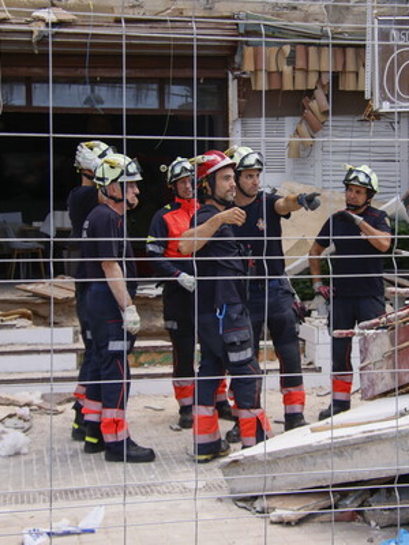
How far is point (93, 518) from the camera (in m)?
4.53
